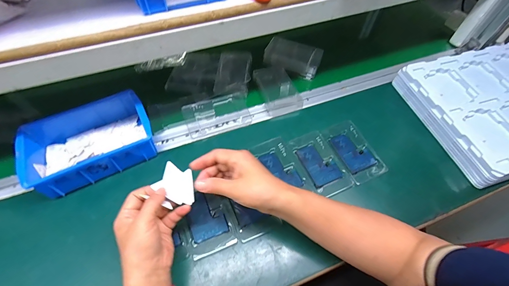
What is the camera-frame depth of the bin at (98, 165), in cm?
47.2
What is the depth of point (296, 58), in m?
0.604
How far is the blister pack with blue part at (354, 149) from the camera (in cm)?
50.6
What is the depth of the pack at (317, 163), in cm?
48.8
